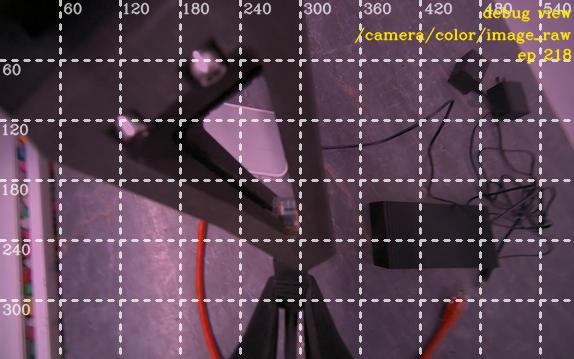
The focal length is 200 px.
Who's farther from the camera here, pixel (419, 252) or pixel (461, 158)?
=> pixel (461, 158)
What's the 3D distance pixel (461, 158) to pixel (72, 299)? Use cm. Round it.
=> ~47 cm
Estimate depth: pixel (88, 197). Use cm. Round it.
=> ~20 cm
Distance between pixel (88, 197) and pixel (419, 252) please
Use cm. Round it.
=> ~34 cm
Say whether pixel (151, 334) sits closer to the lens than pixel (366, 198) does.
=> yep
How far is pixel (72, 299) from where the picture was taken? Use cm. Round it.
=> ~18 cm
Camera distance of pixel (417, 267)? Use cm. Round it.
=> ~21 cm
